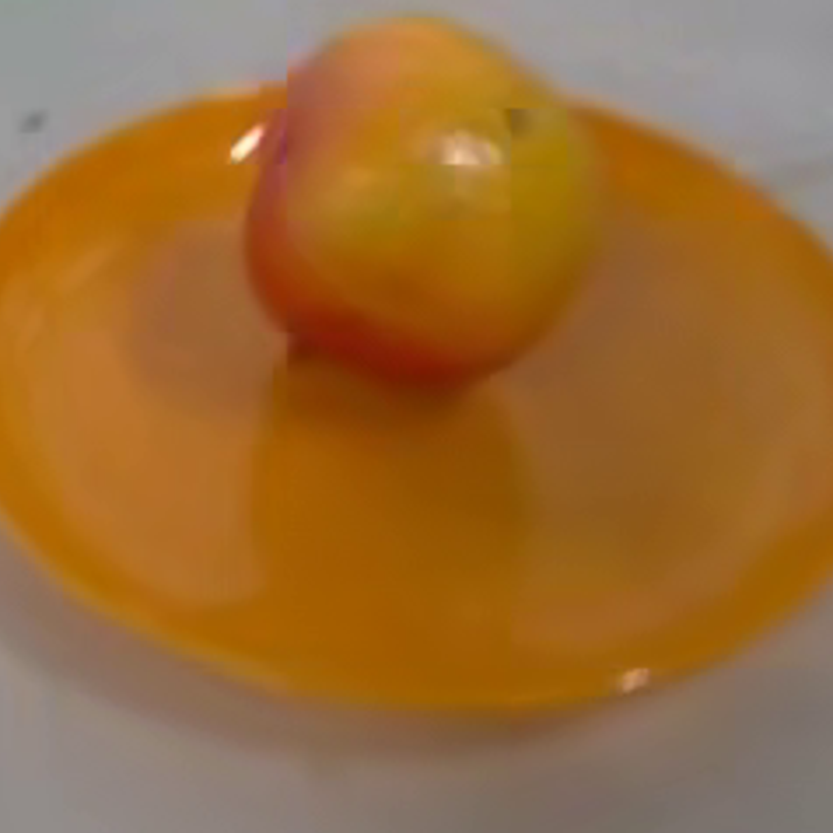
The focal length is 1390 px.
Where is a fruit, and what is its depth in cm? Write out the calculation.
Position in the image: (421, 190)
Edge pixels: (260, 144), (589, 264)
Size in pixels = √((589 - 260)² + (264 - 144)²) = 350 px
Real size ≈ 7.0 cm
Depth = focal length × real size / size in pixels = 1390 × 7.0 / 350 = 27.8 cm
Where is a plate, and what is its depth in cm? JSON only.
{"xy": [708, 526], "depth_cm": 27.4}
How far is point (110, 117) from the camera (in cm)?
38.0
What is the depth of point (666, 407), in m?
0.299
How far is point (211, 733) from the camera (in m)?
0.245
